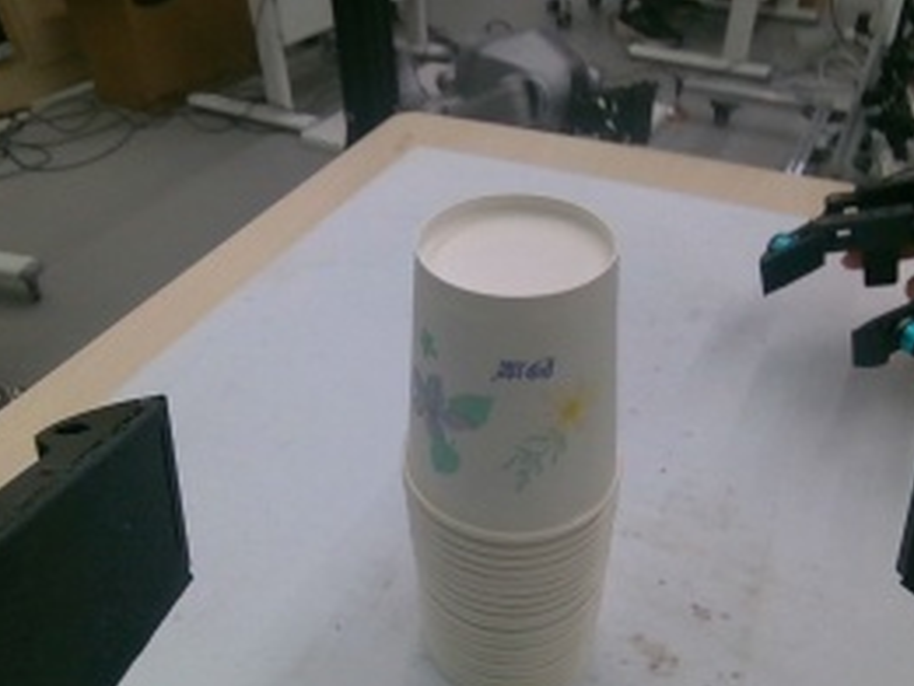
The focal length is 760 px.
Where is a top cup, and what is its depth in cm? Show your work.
Position in the image: (513, 439)
Edges: (511, 197), (511, 533)
Size in pixels = 533 - 197 = 336 px
True size ≈ 9.8 cm
Distance = focal length · true size / size in pixels = 760 · 9.8 / 336 = 22.2 cm
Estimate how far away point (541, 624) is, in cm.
26.3
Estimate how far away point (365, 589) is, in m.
0.34
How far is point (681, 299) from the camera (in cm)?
50.6
